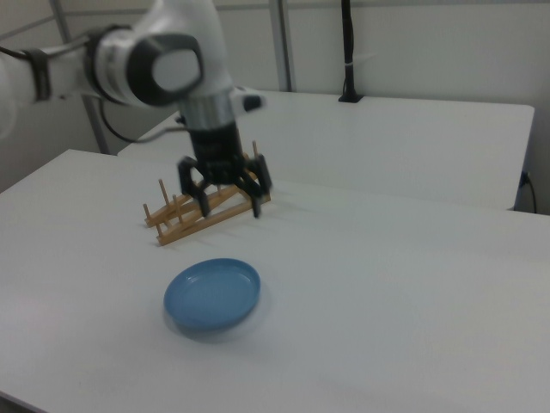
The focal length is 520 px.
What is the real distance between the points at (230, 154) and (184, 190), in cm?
11.9
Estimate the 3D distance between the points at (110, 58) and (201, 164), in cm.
22.4
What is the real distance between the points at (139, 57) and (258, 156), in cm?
24.5
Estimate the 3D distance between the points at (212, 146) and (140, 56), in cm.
18.1
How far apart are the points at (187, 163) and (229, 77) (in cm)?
16.2
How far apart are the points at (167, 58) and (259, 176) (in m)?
0.24
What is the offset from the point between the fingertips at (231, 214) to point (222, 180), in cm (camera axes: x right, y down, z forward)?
-1.1, -5.5, -4.3
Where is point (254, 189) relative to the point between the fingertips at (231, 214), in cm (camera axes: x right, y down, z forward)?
4.0, -4.0, -4.3
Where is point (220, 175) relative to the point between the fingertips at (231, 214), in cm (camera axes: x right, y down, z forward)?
-1.4, -6.2, -4.7
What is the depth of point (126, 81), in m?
0.65
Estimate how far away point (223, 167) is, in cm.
81.7
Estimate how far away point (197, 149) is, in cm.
78.8
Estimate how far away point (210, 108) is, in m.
0.74
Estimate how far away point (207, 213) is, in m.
0.88
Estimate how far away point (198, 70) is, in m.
0.69
